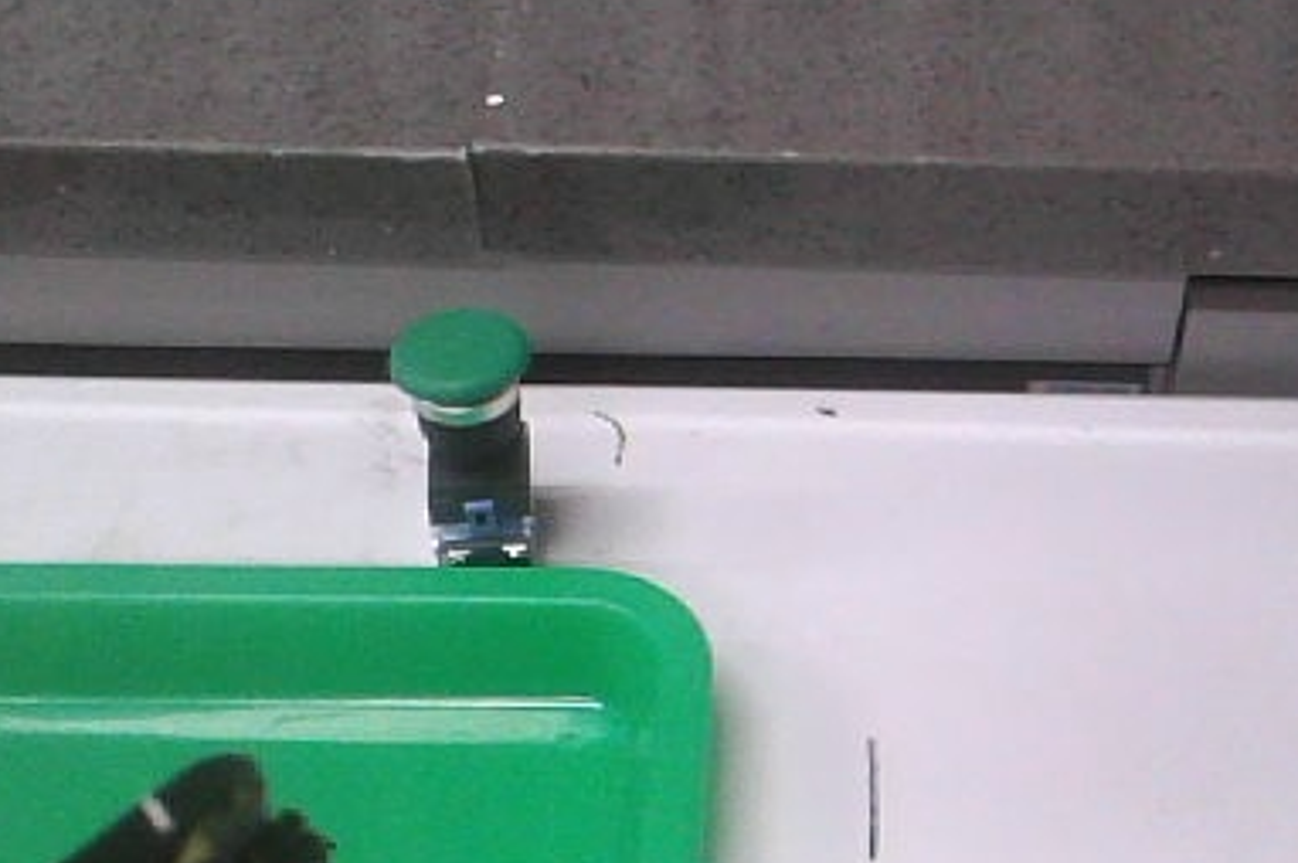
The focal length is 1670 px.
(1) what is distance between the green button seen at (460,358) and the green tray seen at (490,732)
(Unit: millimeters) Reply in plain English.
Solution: 101 millimeters or so.
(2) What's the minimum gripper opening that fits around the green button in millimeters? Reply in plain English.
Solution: It's about 36 millimeters across.
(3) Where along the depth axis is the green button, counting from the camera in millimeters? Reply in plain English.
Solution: I'd say 457 millimeters.
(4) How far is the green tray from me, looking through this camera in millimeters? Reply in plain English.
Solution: 451 millimeters, roughly.
